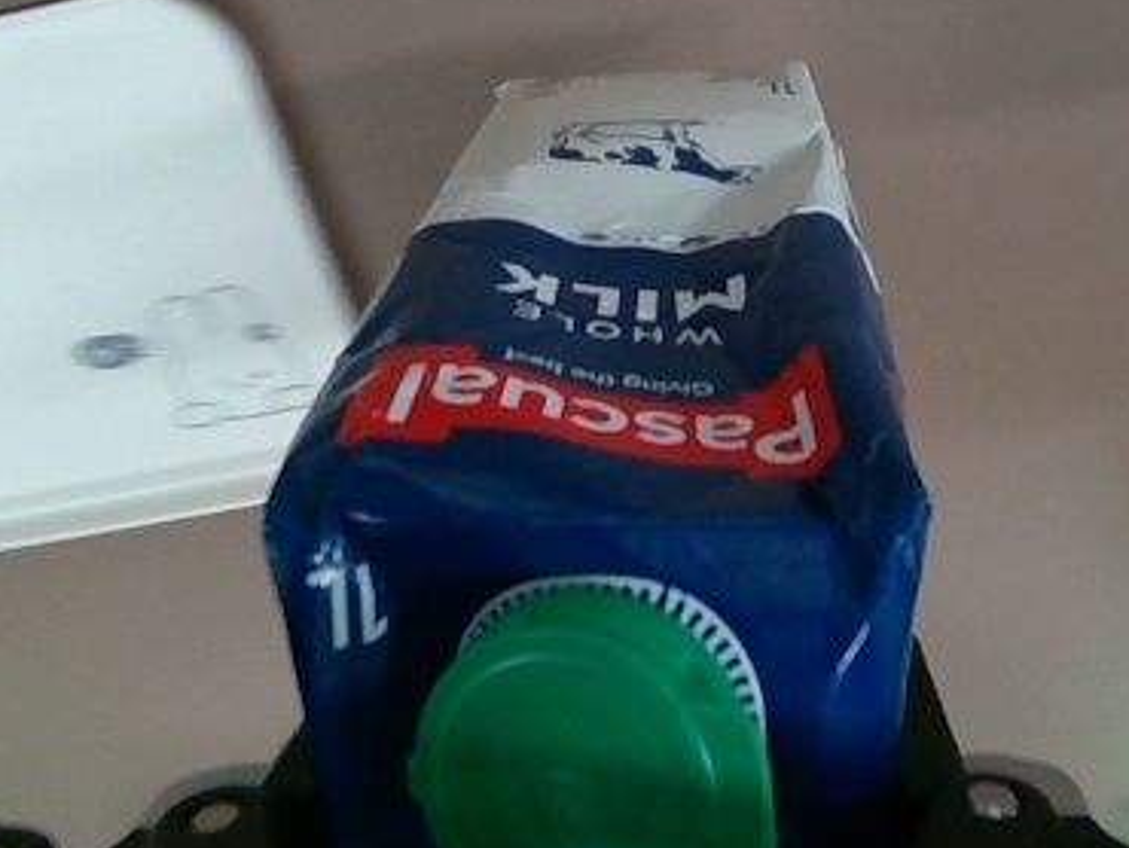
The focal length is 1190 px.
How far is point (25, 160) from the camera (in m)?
0.423
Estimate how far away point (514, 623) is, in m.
0.090
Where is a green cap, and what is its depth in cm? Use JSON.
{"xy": [590, 785], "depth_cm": 9.1}
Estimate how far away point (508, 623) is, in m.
0.090
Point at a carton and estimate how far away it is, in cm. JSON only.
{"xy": [596, 492], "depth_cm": 9.4}
